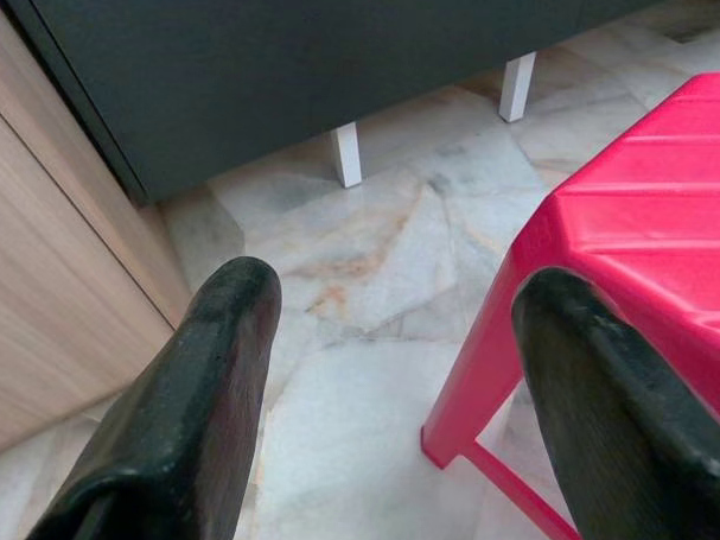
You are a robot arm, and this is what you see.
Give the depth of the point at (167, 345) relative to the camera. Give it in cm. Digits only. 6.9
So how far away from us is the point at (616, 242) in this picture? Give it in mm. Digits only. 269
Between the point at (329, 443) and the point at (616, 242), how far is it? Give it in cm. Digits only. 50.6
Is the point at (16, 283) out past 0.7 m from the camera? no
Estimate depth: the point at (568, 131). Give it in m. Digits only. 1.028
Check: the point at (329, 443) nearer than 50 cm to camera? no
